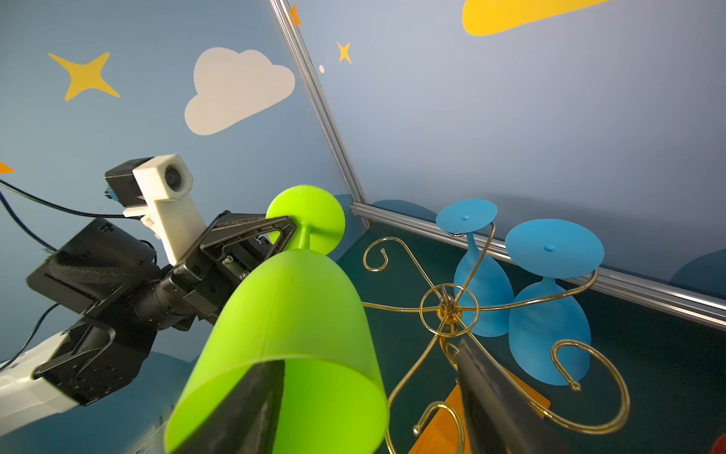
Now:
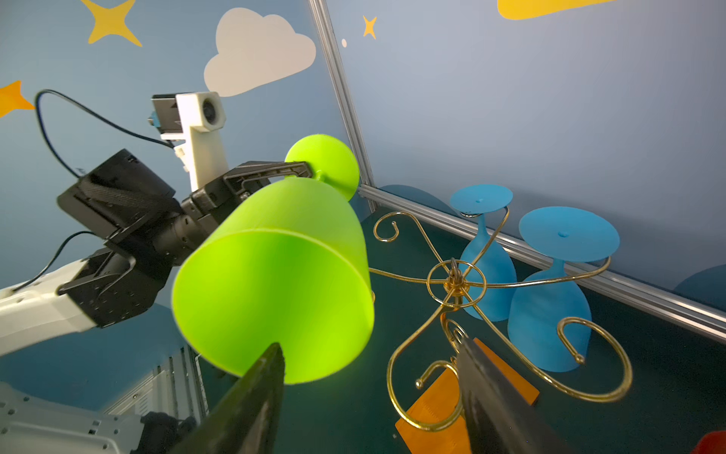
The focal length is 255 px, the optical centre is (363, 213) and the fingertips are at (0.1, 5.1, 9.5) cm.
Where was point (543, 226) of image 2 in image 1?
[530, 241]
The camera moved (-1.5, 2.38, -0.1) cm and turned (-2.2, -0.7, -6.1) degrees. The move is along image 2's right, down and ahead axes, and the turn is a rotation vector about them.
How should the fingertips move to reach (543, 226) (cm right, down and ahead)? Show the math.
Same point in image 1: (530, 241)
Lens distortion: small
Corrected for the turn = (530, 241) rotated by (2.2, 0.7, 6.1) degrees = (530, 249)
Parallax in y = 249 − 226 = 23 px
Pixels from centre = 249 − 213 = 36 px
Depth = (focal length × move down − pixels from centre × move ahead) / parallax = (255 × 2.38 − 36 × (-0.1)) / 23 = (606.9 − (-3.6)) / 23 = 610.5 / 23 = 26.5 cm
Right of the camera = (x − centre x) × depth / focal length = (543 − 363) × 26.5 / 255 = 18.7 cm
Down from the camera = (y − centre y) × depth / focal length = (226 − 213) × 26.5 / 255 = 1.4 cm
Offset = (right, down, depth) − fingertips = (18.7, 1.4, 26.5) − (0.1, 5.1, 9.5) = (18.6, -3.7, 17.0) cm
Between the fingers? no
